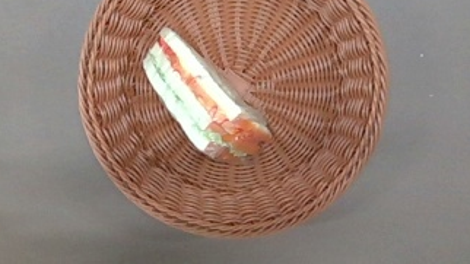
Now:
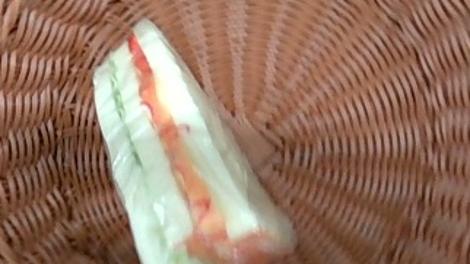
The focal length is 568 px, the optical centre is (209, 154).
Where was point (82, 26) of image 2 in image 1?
[131, 38]
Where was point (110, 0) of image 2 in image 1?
[143, 21]
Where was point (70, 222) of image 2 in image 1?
[145, 150]
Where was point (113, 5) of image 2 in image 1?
[145, 23]
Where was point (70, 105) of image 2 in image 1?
[132, 84]
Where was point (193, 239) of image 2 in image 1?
[213, 125]
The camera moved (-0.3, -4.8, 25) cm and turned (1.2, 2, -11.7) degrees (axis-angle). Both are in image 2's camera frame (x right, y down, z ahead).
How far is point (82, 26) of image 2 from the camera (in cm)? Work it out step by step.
In image 1: (131, 38)
Lens distortion: small
Without the rotation = (131, 38) rotated by (-1.2, -2, 11.7) degrees = (135, 34)
Shift in x = 135 - 82 = 53 px
Pixels from centre = 135 - 209 = -74 px
Depth = (focal length * move right - pixels from centre * move ahead) / shift = (568 * (-0.3) - (-74) * 25) / 53 = (-170.4 - (-1850)) / 53 = 1679.6 / 53 = 31.7 cm
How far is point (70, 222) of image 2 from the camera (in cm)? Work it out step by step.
In image 1: (145, 150)
Lens distortion: small
Without the rotation = (145, 150) rotated by (-1.2, -2, 11.7) degrees = (126, 147)
Shift in y = 147 - 222 = -75 px
Pixels from centre = 147 - 154 = -7 px
Depth = (focal length * move down - pixels from centre * move ahead) / shift = (568 * (-4.8) - (-7) * 25) / (-75) = (-2726.4 - (-175)) / (-75) = -2551.4 / (-75) = 34.0 cm
